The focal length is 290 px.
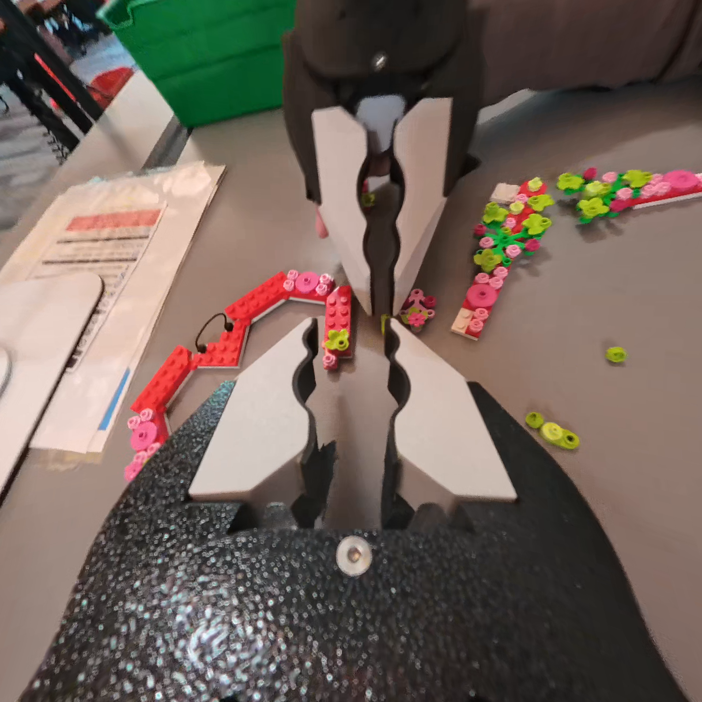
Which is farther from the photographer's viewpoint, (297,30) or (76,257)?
(76,257)

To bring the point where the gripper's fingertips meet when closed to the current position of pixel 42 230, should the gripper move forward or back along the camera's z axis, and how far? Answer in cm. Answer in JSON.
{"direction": "forward", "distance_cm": 16.7}

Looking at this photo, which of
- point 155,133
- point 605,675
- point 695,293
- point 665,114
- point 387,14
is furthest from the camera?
point 155,133

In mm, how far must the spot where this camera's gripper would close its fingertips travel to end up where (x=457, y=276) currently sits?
87

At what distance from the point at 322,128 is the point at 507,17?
0.168 m

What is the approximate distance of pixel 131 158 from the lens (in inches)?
14.09

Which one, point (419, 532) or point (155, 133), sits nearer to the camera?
point (419, 532)

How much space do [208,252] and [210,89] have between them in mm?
217

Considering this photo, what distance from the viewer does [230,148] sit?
0.323m

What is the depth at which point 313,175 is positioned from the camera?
0.483 ft

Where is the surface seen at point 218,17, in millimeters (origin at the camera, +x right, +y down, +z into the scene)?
(-121, -306, 270)

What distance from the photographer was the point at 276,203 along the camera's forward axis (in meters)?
0.264

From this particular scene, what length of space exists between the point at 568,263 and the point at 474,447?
16.9 cm

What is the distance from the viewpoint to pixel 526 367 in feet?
0.520

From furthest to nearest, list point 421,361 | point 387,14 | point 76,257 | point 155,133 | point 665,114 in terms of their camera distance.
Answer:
point 155,133 → point 76,257 → point 665,114 → point 387,14 → point 421,361

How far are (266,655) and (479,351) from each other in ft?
0.521

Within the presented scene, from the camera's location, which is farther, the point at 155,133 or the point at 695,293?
the point at 155,133

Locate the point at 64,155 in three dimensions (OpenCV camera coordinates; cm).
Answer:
(-175.1, -119.1, 179.8)

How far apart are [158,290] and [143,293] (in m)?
0.015

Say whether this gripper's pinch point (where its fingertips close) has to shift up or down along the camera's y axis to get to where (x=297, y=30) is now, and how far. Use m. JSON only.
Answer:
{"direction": "up", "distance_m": 0.125}

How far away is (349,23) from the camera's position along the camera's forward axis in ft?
0.415

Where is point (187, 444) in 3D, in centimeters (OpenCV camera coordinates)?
(-4.1, 2.3, 7.3)

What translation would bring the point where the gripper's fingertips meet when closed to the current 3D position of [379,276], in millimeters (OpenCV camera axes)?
(20, -37, 54)

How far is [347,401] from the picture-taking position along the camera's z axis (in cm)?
17.0

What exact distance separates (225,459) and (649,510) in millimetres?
168

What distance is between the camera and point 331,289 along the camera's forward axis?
199 millimetres

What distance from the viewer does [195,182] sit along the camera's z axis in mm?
302
